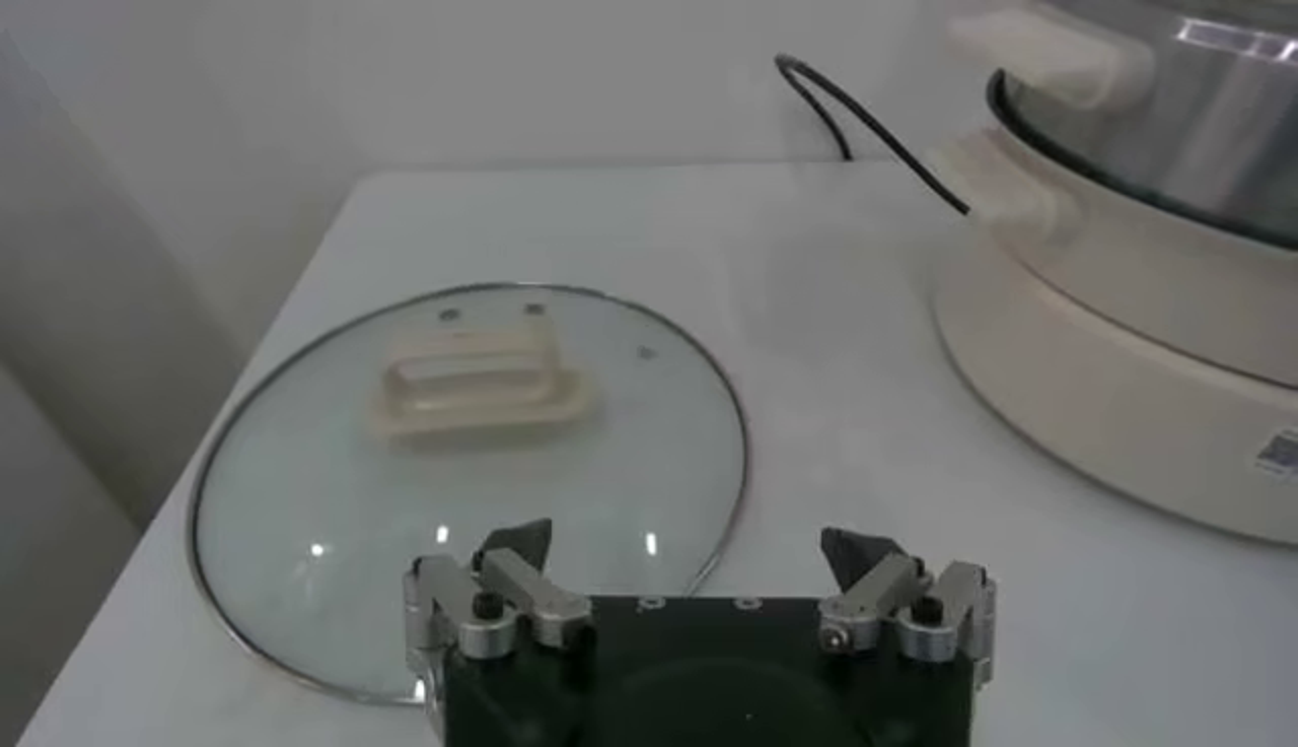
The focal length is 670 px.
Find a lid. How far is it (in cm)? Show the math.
Pixel: (501, 404)
Edges: (200, 583), (722, 377)
Size in pixels = sqrt((722 - 200)^2 + (583 - 377)^2) = 561 px
True size ≈ 27.8 cm
Depth = focal length * true size / size in pixels = 670 * 27.8 / 561 = 33.2 cm
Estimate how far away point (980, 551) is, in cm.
31.8
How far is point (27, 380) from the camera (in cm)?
72.5
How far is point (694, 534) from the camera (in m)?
0.32
